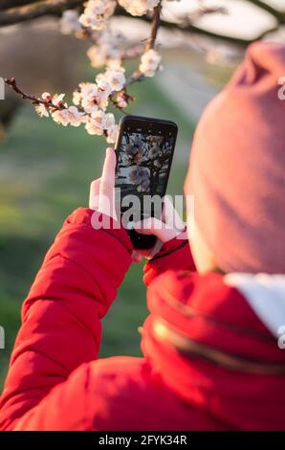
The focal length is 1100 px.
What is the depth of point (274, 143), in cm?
94.2
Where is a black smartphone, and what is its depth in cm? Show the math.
Location: (142, 169)
Opposite edges: (137, 248), (147, 117)
Size in pixels = √((147 - 137)² + (248 - 117)²) = 131 px
True size ≈ 14.6 cm
Distance = focal length · true size / size in pixels = 1100 · 14.6 / 131 = 122.6 cm
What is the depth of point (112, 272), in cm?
108.0
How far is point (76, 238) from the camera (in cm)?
107.7
